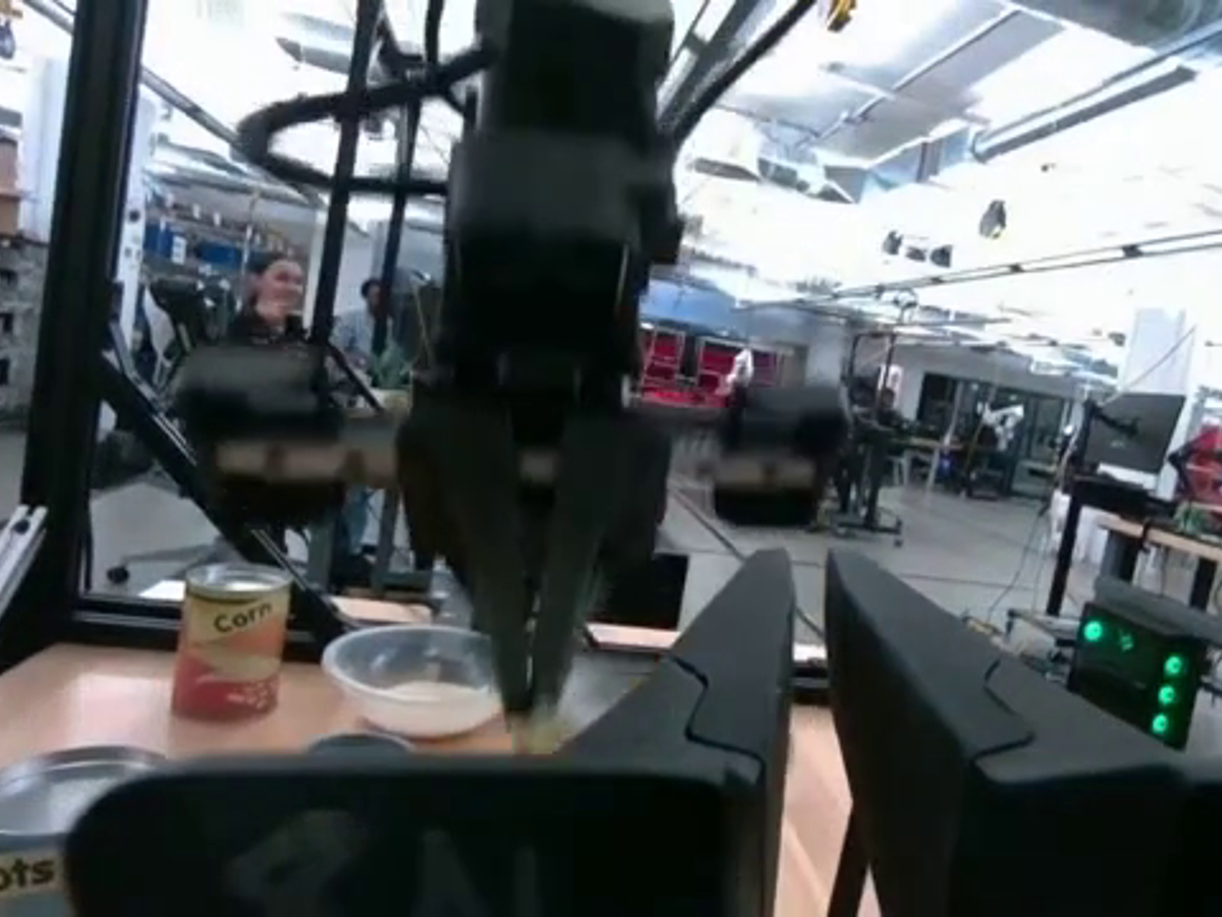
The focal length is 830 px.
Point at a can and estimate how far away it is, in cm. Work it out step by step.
Position in the image: (235, 602)
Endpoints: (221, 718), (241, 564)
Size in the image = √((241 − 221)² + (718 − 564)²) = 155 px
Physical size ≈ 10.7 cm
Distance = focal length × physical size / size in the image = 830 × 10.7 / 155 = 57.3 cm
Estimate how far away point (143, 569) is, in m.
3.062
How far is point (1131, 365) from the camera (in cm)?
500.9
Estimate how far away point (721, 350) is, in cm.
545.1
